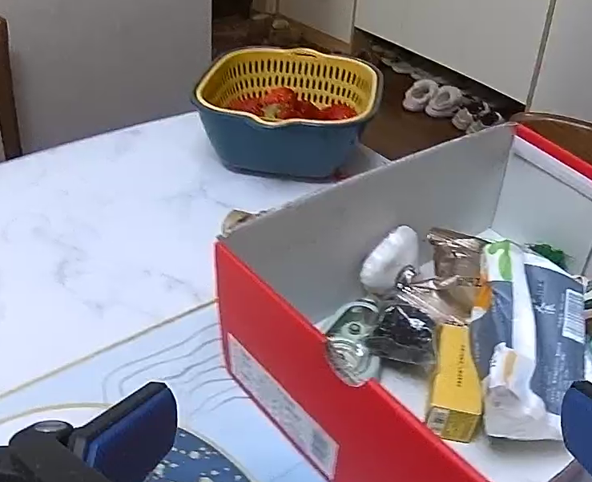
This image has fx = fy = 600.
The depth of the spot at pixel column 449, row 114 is 2354 mm.
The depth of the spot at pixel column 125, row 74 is 1332 mm.
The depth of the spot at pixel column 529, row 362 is 308 mm.
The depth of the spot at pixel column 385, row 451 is 260 mm.
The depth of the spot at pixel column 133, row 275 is 464 mm.
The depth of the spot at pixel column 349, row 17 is 2729 mm.
